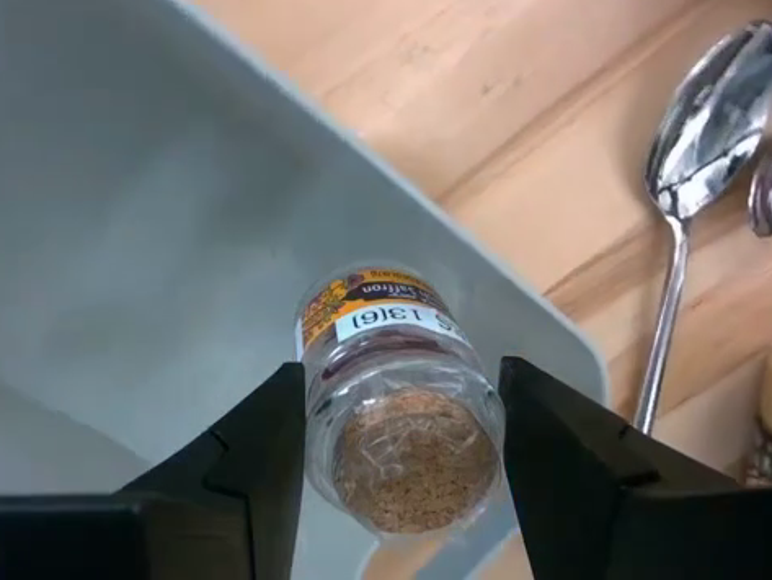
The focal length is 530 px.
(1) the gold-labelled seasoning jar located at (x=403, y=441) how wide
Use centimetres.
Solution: 3.3 cm
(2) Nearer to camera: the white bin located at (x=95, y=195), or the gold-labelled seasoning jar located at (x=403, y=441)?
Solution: the gold-labelled seasoning jar
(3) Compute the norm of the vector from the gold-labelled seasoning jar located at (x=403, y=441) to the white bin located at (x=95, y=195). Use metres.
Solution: 0.131 m
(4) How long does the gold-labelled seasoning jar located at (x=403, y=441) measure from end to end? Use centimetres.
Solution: 5.7 cm
